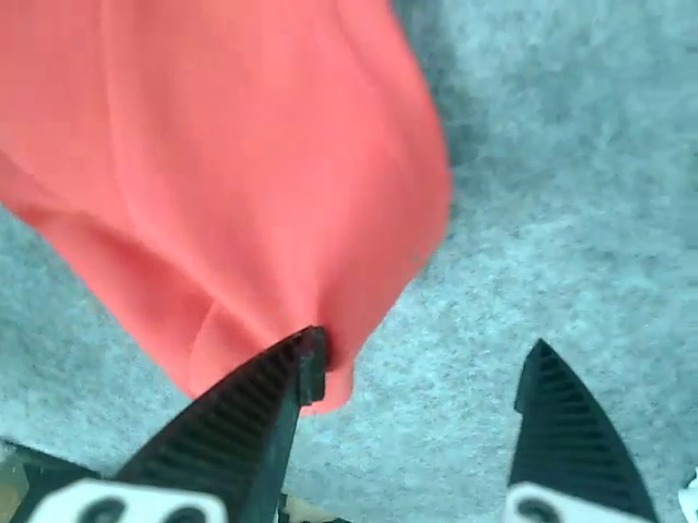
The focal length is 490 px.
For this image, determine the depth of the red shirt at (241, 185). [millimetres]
about 146 millimetres

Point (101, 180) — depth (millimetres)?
about 149 millimetres

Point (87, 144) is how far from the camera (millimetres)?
about 144 millimetres

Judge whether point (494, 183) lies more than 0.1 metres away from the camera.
yes

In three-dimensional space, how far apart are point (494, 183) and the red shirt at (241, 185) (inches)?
about 3.0 inches

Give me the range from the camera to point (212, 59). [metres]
about 0.125 metres

